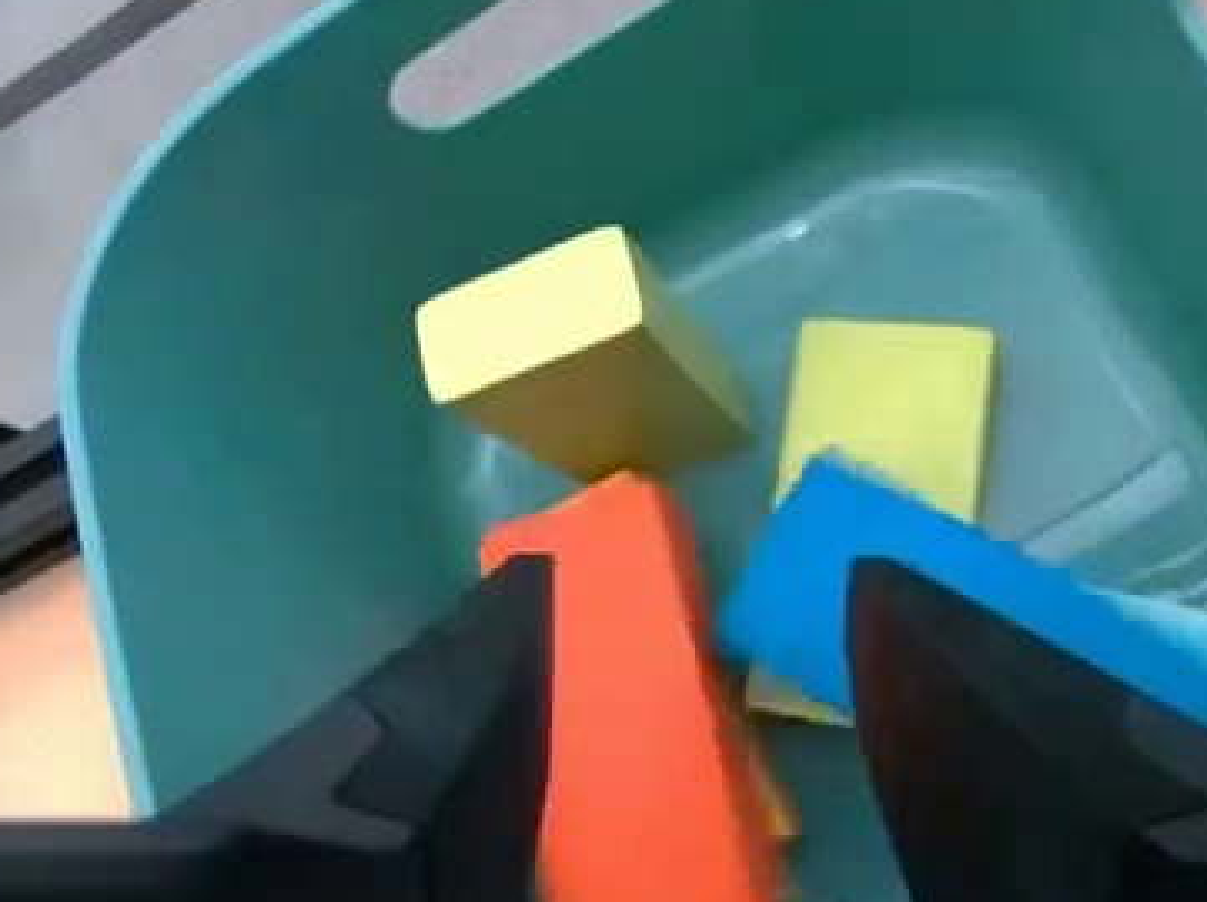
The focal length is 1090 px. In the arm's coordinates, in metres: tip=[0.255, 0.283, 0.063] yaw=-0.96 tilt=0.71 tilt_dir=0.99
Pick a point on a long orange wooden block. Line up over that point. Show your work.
Long orange wooden block: at (640, 723)
Going straight down, the gripper lands at: (762, 655)
Error right in the picture ≈ -0.017 m
Error up in the picture ≈ -0.009 m
Picture right, in the arm's axes = (cos(yaw), sin(yaw)) = (cos(-0.96), sin(-0.96)) = (0.574, -0.819)
Picture up, in the arm's axes = (-sin(yaw), cos(yaw)) = (0.819, 0.574)
Move = error right * picture right + error up * picture up = -0.017 * (0.574, -0.819) + (-0.009) * (0.819, 0.574) = (-0.017, 0.009) m
Target = tip + move = (0.255, 0.283) + (-0.017, 0.009) = (0.238, 0.292) m
Distance to move = sqrt((-0.017)^2 + 0.009^2) = 0.019 m
Lined up before moving (within 0.02 m)? 0.019 < 0.02, so yes
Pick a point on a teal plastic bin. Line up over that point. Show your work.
Teal plastic bin: at (292, 258)
Going straight down, the gripper lands at: (762, 655)
Error right in the picture ≈ -0.060 m
Error up in the picture ≈ 0.054 m
Picture right, in the arm's axes = (cos(yaw), sin(yaw)) = (cos(-0.96), sin(-0.96)) = (0.574, -0.819)
Picture up, in the arm's axes = (-sin(yaw), cos(yaw)) = (0.819, 0.574)
Move = error right * picture right + error up * picture up = -0.060 * (0.574, -0.819) + 0.054 * (0.819, 0.574) = (0.010, 0.080) m
Target = tip + move = (0.255, 0.283) + (0.010, 0.080) = (0.265, 0.363) m
Distance to move = sqrt(0.010^2 + 0.080^2) = 0.081 m
Lined up before moving (within 0.02 m)? 0.081 >= 0.02, so no
